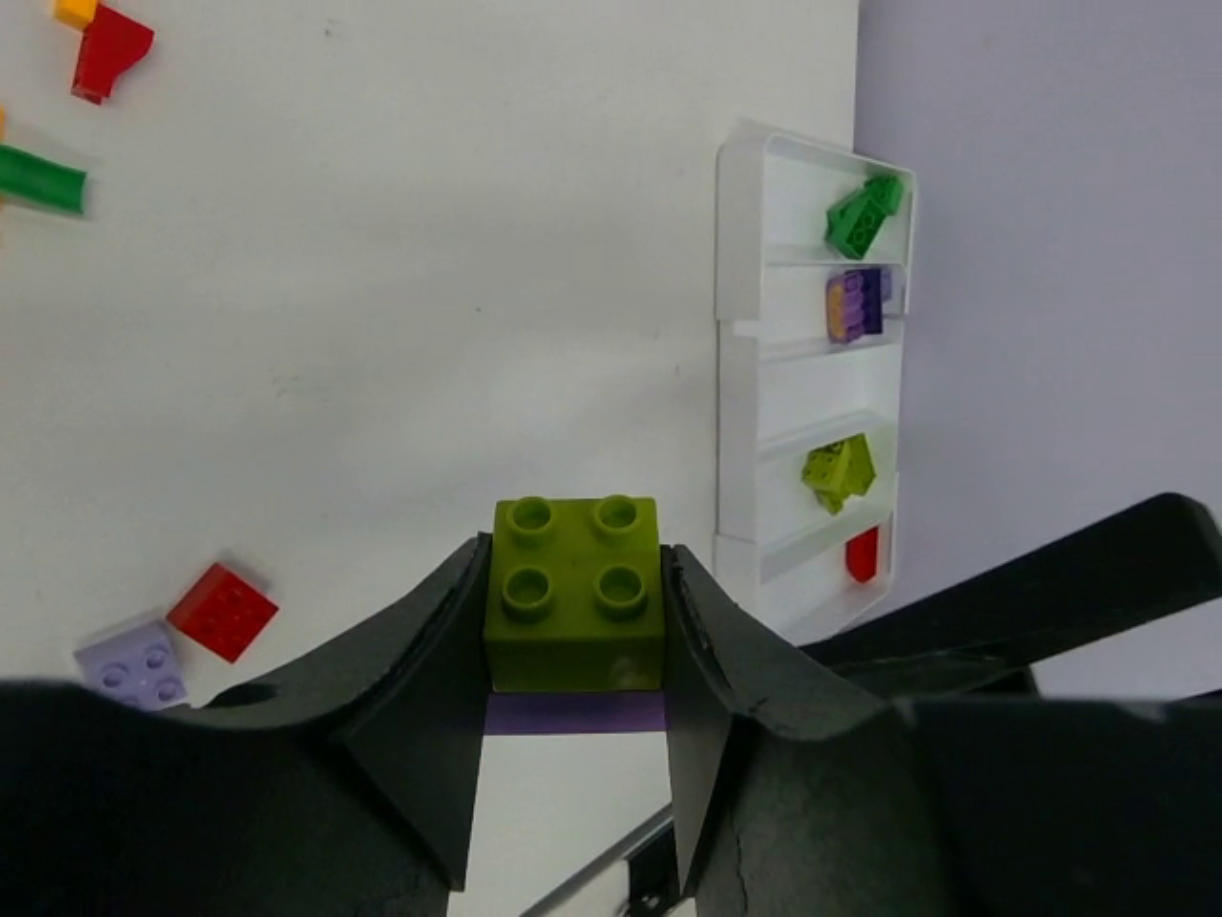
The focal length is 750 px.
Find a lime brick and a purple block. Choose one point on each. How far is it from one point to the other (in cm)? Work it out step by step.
Lime brick: pixel (577, 595), depth ≈ 13.0 cm
Purple block: pixel (575, 713), depth ≈ 14.2 cm
Difference in the image plane ≈ 2.5 cm
Depth difference = 14.2 - 13.0 = 1.2 cm
Total distance = sqrt(difference in the image plane^2 + depth difference^2) = sqrt(2.5^2 + 1.2^2) = 2.8 cm
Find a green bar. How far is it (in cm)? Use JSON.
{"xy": [39, 182], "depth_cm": 26.1}
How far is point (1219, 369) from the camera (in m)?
0.581
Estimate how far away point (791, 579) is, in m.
0.724
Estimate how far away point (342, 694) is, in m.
0.073
